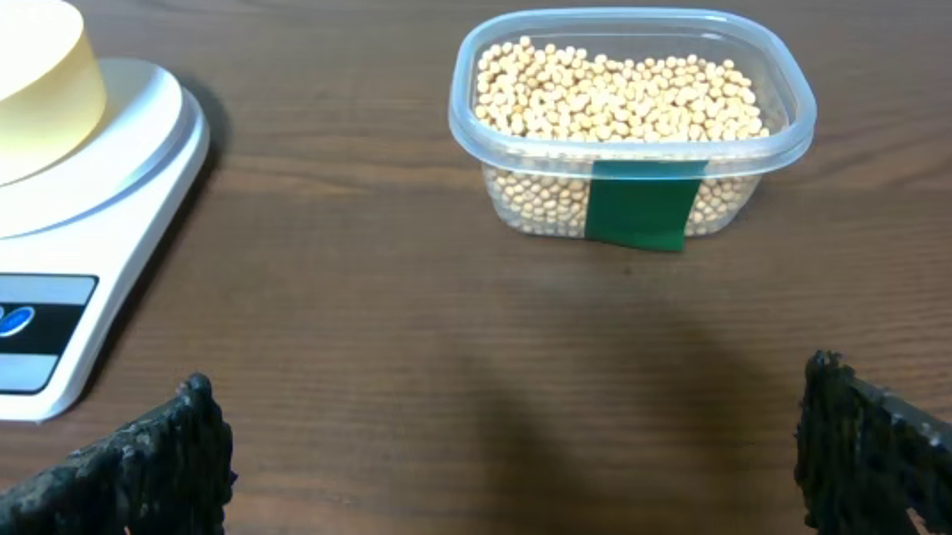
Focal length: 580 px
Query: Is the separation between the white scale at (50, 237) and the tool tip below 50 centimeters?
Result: yes
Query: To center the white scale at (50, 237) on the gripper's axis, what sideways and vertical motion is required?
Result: 21.7 centimeters left and 4.7 centimeters down
